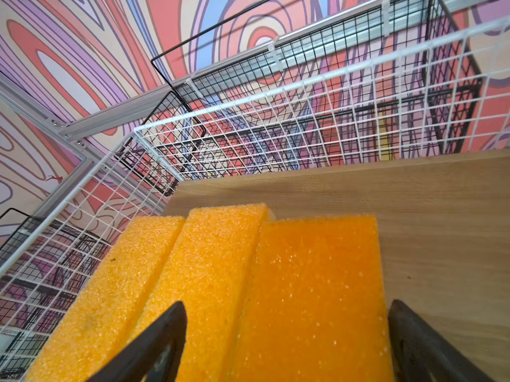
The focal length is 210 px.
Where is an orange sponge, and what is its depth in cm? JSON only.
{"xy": [312, 332], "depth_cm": 9.4}
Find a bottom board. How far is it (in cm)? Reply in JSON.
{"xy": [482, 264], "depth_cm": 10.0}
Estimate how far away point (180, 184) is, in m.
0.25
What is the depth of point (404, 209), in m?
0.13
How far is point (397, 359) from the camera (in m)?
0.09
